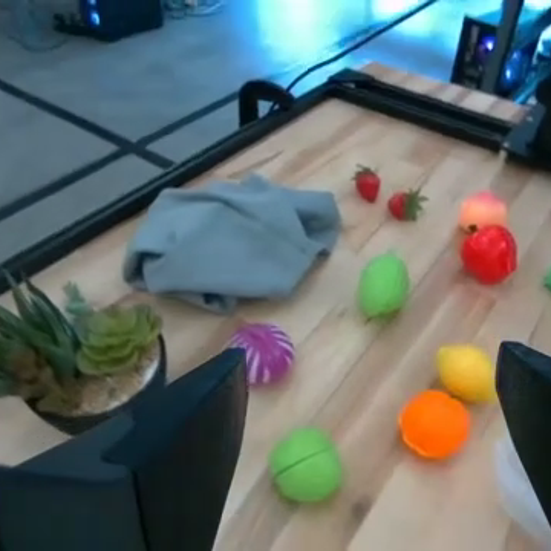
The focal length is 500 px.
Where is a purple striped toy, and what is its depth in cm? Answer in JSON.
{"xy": [260, 337], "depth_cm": 40.8}
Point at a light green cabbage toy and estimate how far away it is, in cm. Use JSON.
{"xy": [383, 290], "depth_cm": 46.3}
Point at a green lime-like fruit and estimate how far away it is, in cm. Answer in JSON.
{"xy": [305, 459], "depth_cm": 33.9}
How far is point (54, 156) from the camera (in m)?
2.215
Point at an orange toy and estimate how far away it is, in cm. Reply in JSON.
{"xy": [433, 420], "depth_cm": 37.1}
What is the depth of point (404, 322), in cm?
48.5
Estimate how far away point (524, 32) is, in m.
2.363
